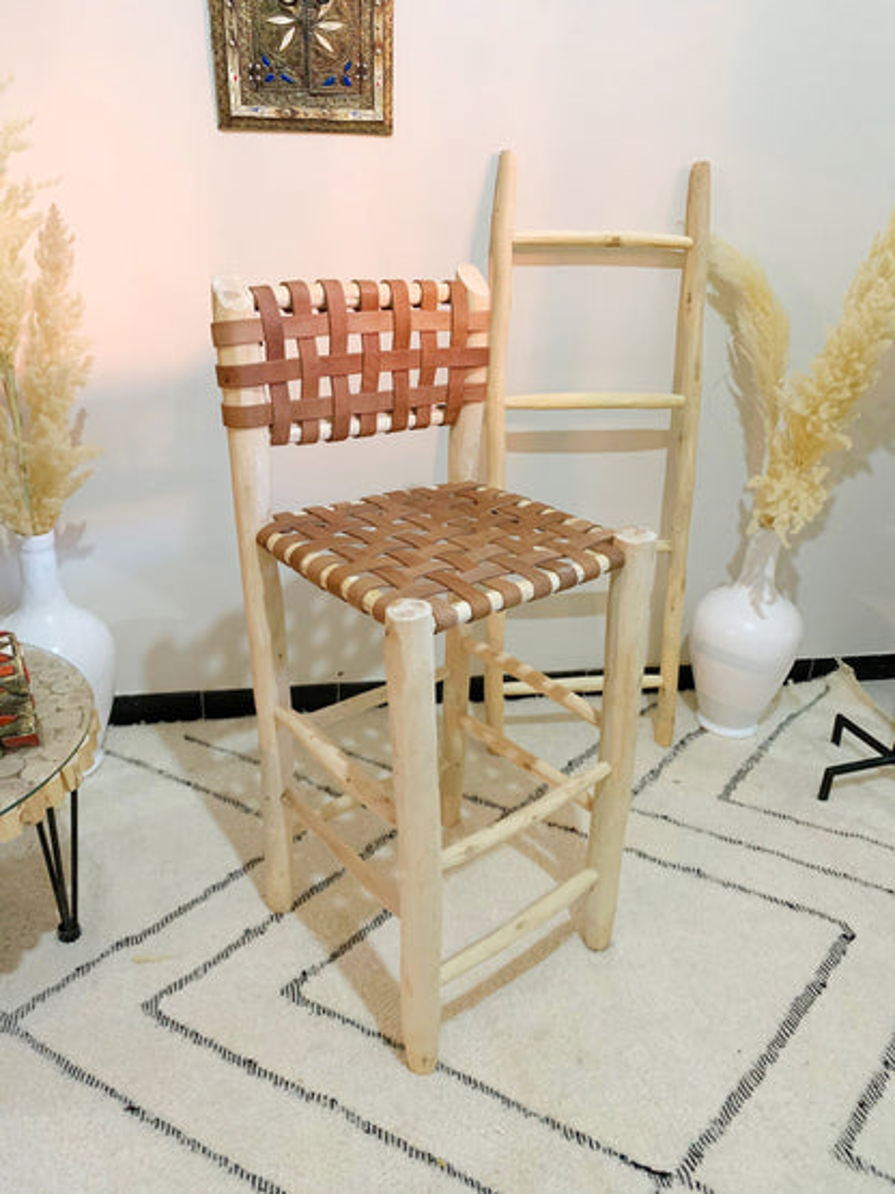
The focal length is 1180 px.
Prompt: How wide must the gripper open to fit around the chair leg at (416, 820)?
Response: 0.05 m

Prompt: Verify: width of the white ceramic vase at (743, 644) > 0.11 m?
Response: yes

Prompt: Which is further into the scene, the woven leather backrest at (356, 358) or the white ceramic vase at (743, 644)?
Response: the white ceramic vase

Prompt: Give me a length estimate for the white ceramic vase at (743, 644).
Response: 0.42 m

